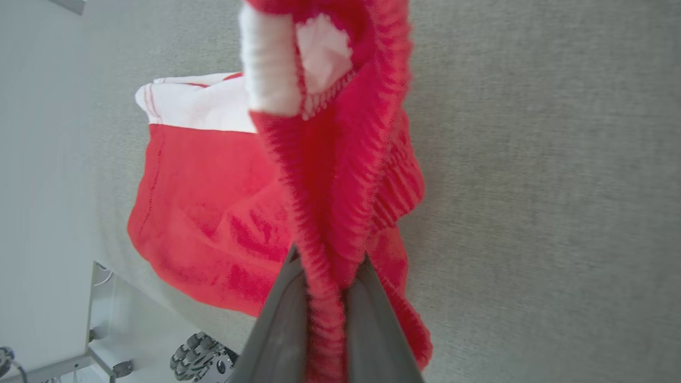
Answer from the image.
Query: Find the depth of the spot at pixel (456, 182). No need to be exact.
Result: 131 mm
Query: Determine the distance from the spot at pixel (511, 145) to the spot at pixel (459, 9). No need to be exact.
Result: 73 mm
Query: What is the depth value of the spot at pixel (410, 241)? No need to be exact.
Result: 144 mm
Query: Where along the depth axis is the spot at pixel (459, 9), counting from the camera? No need to be exact.
Result: 132 mm
Query: If I'm looking through this camera, how far away is the spot at pixel (511, 145)? No need to be exact.
Result: 121 mm
